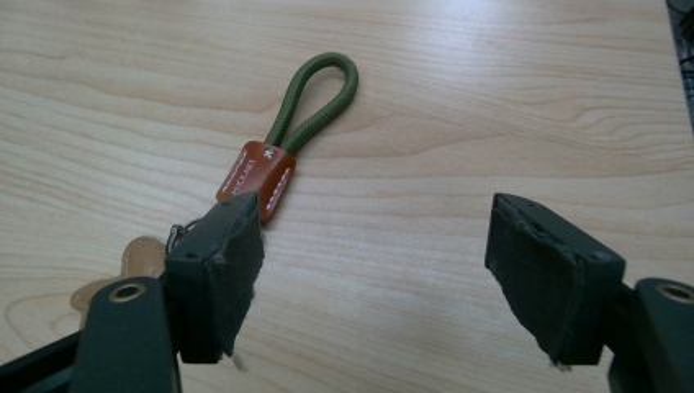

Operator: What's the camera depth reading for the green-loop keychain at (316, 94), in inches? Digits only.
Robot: 7.3
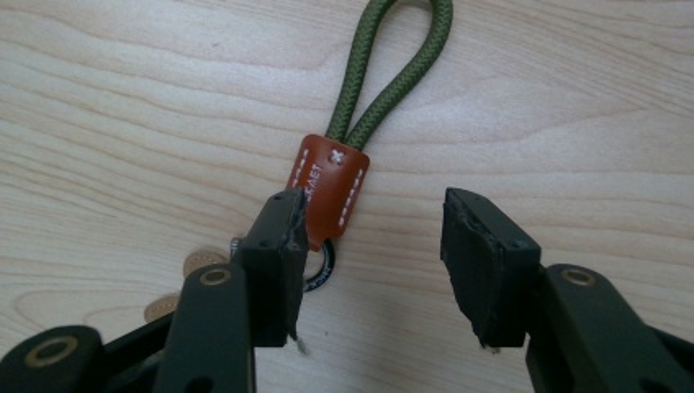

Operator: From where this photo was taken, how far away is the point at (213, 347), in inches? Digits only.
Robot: 2.1
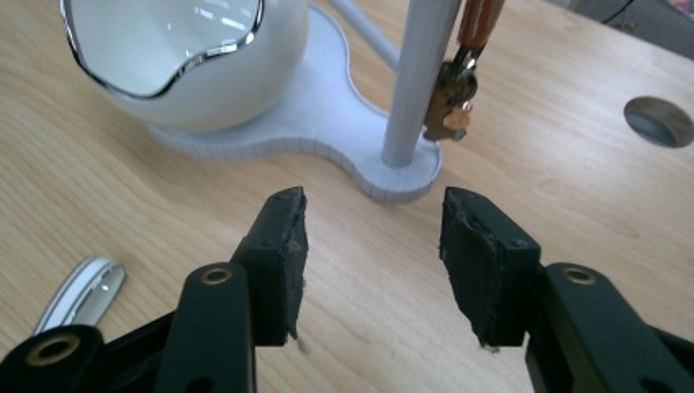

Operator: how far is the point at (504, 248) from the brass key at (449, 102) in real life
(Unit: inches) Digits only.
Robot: 5.3
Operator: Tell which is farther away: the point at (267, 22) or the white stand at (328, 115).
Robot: white stand at (328, 115)
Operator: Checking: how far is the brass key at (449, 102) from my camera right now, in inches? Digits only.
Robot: 7.4
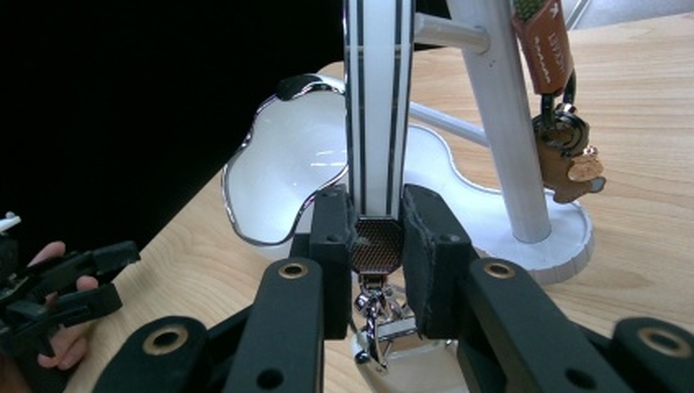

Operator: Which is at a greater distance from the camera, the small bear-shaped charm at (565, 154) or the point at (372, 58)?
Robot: small bear-shaped charm at (565, 154)
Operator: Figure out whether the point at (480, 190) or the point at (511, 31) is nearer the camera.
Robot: point at (511, 31)
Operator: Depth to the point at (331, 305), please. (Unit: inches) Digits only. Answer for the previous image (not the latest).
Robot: 7.7
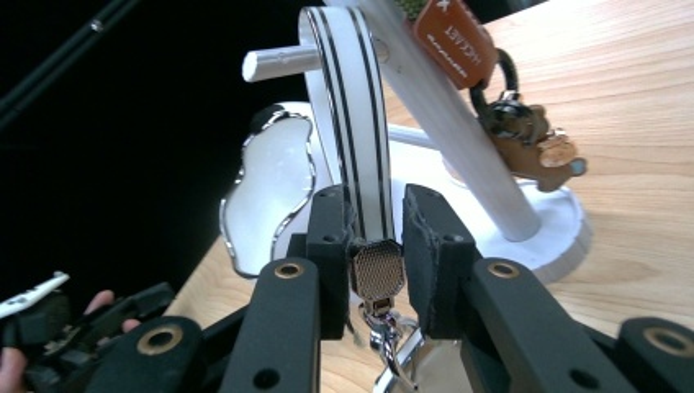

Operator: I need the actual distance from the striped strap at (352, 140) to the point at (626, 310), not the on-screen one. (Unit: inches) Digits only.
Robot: 5.4
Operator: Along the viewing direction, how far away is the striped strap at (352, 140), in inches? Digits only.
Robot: 3.6
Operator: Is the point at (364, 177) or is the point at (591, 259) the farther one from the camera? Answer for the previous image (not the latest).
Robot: point at (591, 259)
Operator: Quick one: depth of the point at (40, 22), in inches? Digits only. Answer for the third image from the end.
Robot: 12.0
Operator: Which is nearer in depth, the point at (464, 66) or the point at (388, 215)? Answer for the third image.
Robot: point at (464, 66)
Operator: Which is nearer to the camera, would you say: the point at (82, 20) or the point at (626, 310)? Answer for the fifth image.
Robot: point at (626, 310)
